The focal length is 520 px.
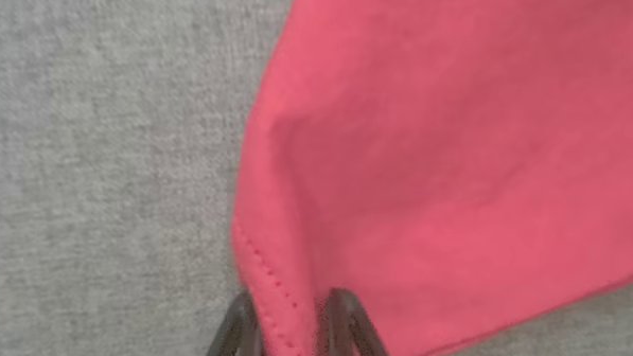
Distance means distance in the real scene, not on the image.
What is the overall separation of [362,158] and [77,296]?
6.2cm

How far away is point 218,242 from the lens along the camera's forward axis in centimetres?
10.3

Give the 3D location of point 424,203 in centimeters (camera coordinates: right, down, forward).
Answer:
(2.3, 0.6, 11.1)

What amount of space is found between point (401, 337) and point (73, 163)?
2.92 inches

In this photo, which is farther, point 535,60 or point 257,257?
point 535,60

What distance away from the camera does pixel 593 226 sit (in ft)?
0.377

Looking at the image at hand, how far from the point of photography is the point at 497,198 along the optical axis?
0.376 ft

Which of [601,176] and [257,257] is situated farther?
[601,176]

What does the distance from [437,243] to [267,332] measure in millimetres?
42

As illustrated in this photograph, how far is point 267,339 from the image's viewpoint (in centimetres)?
8.8

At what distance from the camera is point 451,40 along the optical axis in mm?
112

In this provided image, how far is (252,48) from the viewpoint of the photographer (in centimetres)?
11.1

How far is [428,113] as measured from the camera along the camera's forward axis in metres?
0.110

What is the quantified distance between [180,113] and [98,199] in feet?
0.077

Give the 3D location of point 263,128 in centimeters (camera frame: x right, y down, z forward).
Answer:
(-1.0, -0.9, 10.0)

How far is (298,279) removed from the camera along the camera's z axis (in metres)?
0.095

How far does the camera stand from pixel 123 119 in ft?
0.341

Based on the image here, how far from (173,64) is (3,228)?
4.6 centimetres

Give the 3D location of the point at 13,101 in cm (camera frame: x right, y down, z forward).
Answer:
(-5.9, -1.5, 10.1)
